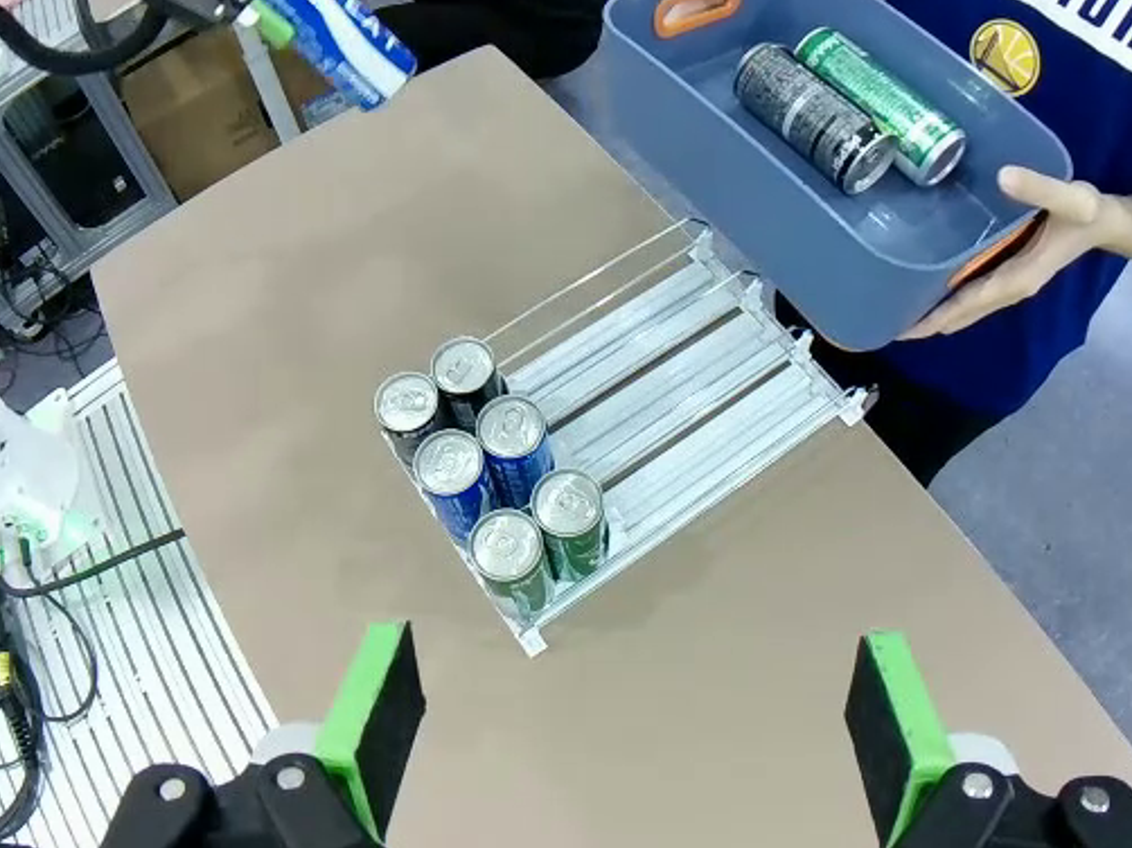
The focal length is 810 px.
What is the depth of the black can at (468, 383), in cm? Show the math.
Actual size ~ 4.6 cm
Edges: (443, 395), (496, 371)
Apparent size = sqrt((496 - 443)**2 + (395 - 371)**2) = 58 px
Distance from the camera = focal length * actual size / apparent size = 810 * 4.6 / 58 = 64.2 cm
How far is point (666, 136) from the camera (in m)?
0.520
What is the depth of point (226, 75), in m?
1.705
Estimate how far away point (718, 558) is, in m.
0.694
